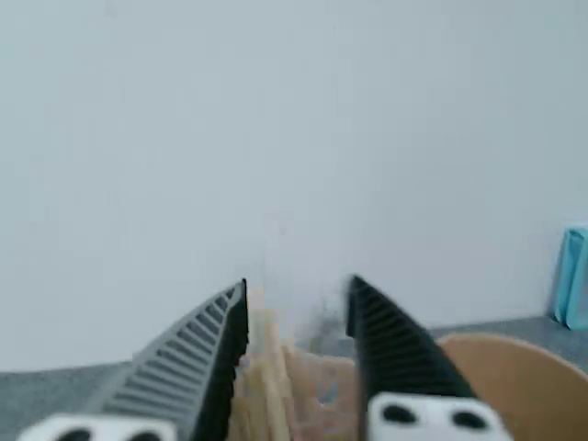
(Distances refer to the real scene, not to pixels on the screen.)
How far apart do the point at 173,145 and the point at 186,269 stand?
0.360 ft

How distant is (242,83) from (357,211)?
0.506 feet

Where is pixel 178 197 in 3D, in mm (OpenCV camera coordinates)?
(-93, -21, 340)

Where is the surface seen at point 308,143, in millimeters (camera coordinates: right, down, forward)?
(13, -66, 348)

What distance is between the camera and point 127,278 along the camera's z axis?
0.355 metres

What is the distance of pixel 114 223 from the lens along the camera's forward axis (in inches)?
13.18

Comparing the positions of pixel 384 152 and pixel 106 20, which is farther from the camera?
pixel 384 152

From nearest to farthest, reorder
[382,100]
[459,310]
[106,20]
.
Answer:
1. [106,20]
2. [382,100]
3. [459,310]

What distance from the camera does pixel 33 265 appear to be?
1.089ft

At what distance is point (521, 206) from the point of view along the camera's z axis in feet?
1.373

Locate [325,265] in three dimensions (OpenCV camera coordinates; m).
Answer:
(0.032, 0.041, 0.399)

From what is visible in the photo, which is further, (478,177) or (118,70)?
(478,177)

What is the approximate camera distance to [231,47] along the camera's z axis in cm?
30.3

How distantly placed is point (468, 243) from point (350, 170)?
0.155 metres

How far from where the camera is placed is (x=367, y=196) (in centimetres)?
38.0

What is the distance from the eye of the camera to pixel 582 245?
16.70 inches

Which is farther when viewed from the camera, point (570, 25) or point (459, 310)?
point (459, 310)

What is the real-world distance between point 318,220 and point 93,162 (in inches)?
7.50

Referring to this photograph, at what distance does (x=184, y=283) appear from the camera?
1.212 ft

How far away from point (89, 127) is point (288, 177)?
157 mm

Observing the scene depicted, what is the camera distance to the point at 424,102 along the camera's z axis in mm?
354

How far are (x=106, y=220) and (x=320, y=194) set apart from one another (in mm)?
179

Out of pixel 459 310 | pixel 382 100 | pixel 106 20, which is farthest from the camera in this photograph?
pixel 459 310
